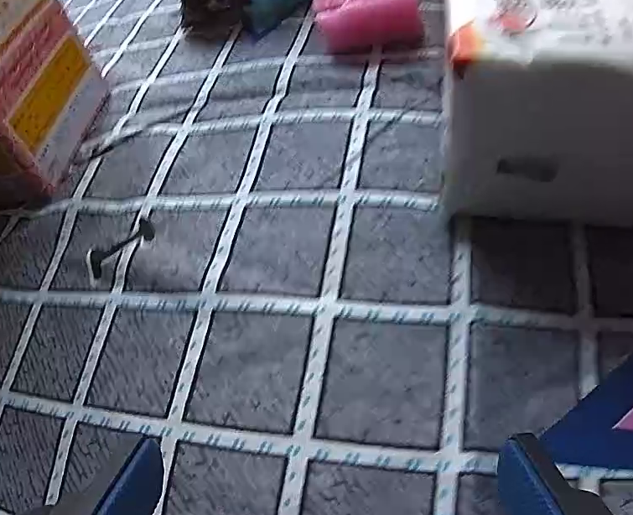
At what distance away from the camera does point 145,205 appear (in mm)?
196

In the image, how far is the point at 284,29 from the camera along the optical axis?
0.252 meters

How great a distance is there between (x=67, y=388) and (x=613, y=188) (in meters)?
0.187

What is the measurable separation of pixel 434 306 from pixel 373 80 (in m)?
0.110

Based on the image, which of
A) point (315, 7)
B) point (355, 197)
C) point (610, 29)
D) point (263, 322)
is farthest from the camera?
point (315, 7)

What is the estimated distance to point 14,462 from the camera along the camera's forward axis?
0.476 feet

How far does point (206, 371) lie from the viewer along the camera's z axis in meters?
0.150

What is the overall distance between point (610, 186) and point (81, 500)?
15.8 cm

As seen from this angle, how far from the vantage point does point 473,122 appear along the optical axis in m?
0.130

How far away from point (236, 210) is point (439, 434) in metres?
0.106

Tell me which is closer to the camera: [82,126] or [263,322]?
[263,322]

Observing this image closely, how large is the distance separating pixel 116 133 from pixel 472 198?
16.5cm

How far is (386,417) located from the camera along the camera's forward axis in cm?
13.2

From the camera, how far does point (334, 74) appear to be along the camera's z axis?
21.9cm

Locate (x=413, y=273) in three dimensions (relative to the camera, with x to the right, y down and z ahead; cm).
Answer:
(3.0, 0.5, 15.6)

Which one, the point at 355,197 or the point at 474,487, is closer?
the point at 474,487

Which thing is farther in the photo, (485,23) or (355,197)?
(355,197)

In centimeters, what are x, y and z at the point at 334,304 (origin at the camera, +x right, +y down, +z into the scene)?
(0.6, 1.4, 15.5)

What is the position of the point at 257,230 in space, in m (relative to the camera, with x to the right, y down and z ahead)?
(-0.020, -0.009, 0.177)

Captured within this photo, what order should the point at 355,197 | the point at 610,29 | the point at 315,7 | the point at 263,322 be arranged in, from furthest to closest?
the point at 315,7, the point at 355,197, the point at 263,322, the point at 610,29

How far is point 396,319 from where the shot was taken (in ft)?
0.485

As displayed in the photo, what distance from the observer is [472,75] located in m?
0.118

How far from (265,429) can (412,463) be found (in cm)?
4.1
